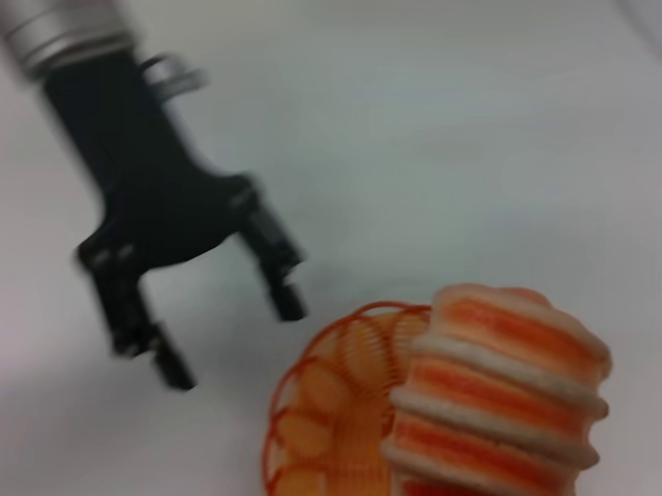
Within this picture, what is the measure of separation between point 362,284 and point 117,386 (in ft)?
0.516

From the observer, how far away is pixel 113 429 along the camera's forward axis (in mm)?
348

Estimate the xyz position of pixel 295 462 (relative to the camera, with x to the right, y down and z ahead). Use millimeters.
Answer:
(-20, 102, 302)

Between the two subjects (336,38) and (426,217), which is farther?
(336,38)

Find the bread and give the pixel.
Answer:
(498, 388)

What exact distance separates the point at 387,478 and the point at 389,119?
0.274 meters

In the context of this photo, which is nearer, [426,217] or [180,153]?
[180,153]

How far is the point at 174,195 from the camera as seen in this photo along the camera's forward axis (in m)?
0.242

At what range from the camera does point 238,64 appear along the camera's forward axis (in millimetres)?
526

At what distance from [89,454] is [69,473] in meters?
0.013

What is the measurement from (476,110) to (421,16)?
0.125 m

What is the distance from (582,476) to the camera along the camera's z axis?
1.086ft

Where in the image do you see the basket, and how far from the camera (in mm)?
(342, 402), 337 mm

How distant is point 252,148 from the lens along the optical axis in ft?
1.541

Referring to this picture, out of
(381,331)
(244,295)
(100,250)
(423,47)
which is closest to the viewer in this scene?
(100,250)

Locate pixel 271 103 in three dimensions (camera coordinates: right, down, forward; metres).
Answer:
(-0.052, -0.116, 0.497)

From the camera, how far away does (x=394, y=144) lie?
47.0cm

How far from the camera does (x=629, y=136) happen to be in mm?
469

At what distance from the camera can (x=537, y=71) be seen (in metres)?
0.512
